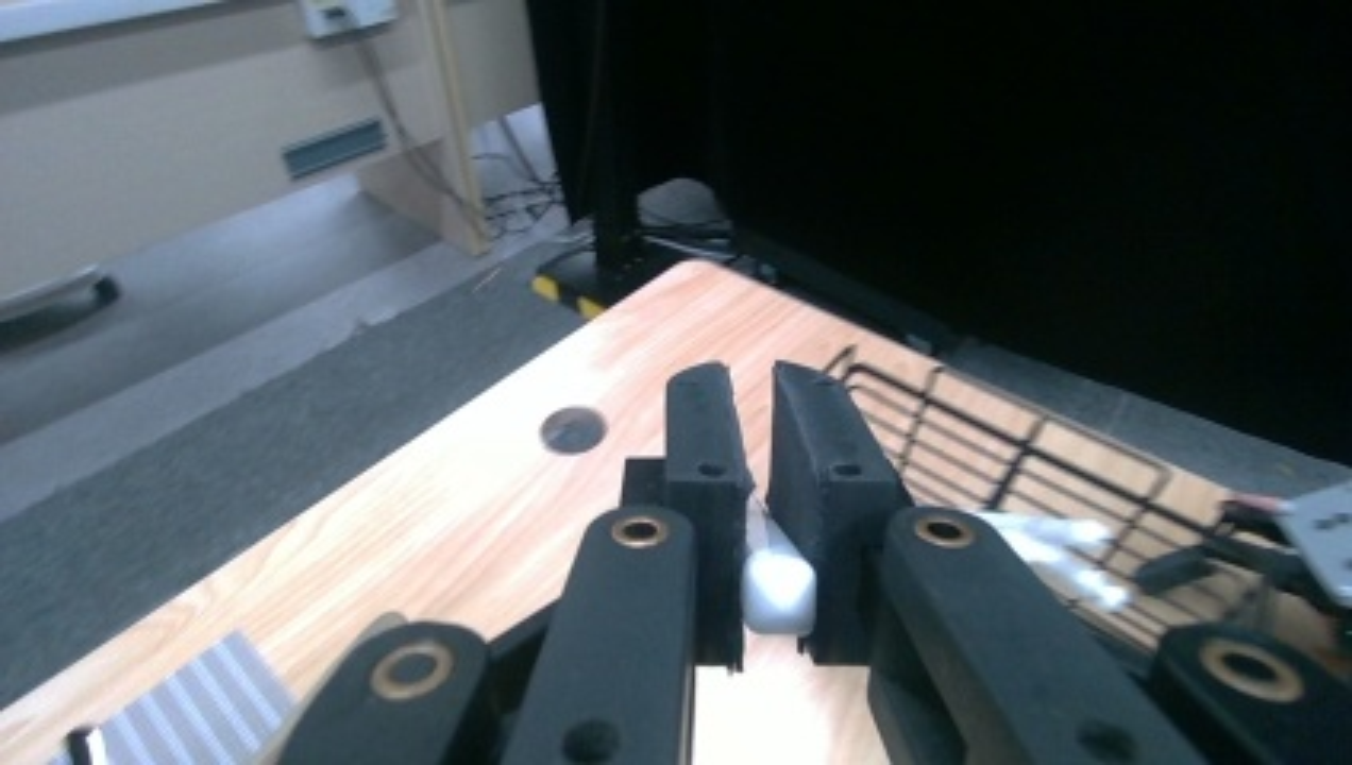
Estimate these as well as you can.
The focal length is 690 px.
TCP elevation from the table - 11.8 in
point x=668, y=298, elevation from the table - 0.0 in
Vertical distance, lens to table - 15.1 in
